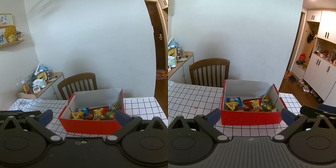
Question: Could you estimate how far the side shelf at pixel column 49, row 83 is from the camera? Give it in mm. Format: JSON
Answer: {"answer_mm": 1121}

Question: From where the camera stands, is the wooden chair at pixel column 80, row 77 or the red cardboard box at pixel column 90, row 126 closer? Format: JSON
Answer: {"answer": "red cardboard box"}

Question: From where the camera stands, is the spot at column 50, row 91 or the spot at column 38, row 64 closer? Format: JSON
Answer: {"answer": "spot at column 50, row 91"}

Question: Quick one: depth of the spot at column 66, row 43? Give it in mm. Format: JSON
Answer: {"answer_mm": 1162}

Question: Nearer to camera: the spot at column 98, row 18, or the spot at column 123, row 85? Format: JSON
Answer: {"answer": "spot at column 98, row 18"}

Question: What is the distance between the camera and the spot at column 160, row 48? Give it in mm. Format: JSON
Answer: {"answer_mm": 1968}

